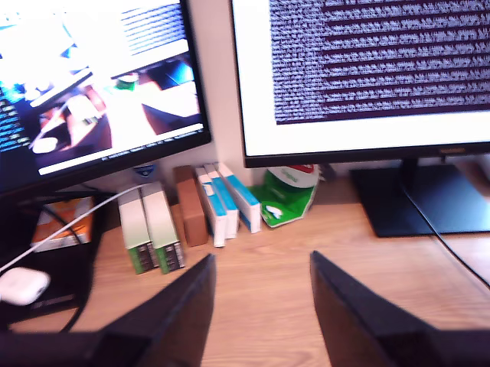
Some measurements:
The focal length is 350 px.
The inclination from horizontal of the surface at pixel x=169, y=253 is 86°.
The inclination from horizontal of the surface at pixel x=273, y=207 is 8°.
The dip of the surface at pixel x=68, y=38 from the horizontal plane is 88°.
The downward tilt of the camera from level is 33°.
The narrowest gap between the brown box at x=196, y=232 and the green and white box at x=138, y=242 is 4.7cm.
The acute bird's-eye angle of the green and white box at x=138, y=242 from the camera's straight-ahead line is 19°.
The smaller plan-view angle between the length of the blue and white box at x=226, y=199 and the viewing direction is 13°.
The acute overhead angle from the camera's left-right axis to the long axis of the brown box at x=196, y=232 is 75°.
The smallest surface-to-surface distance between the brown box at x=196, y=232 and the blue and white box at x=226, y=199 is 2.2cm.
